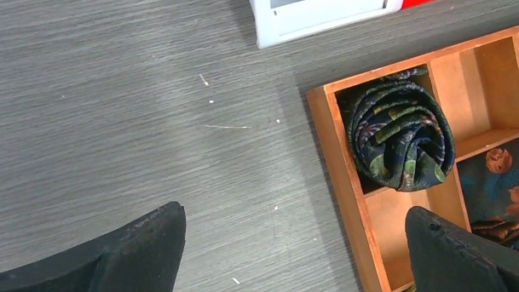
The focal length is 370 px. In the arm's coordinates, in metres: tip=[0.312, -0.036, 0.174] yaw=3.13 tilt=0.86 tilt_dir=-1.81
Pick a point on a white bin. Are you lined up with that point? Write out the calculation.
White bin: at (291, 17)
Spot straight below the gripper: (247, 178)
Gap right in the image ≈ 0.026 m
Gap up in the image ≈ 0.118 m
Image right, in the arm's axes = (cos(yaw), sin(yaw)) = (cos(3.13), sin(3.13)) = (-1.000, 0.012)
Image up, in the arm's axes = (-sin(yaw), cos(yaw)) = (-0.012, -1.000)
Move = gap right · image right + gap up · image up = 0.026 · (-1.000, 0.012) + 0.118 · (-0.012, -1.000) = (-0.027, -0.118) m
New position = tip + move = (0.312, -0.036) + (-0.027, -0.118) = (0.285, -0.154) m
Distance to move = √((-0.027)² + (-0.118)²) = 0.121 m
Lined up (within 0.02 m)? 0.121 ≥ 0.02, so no
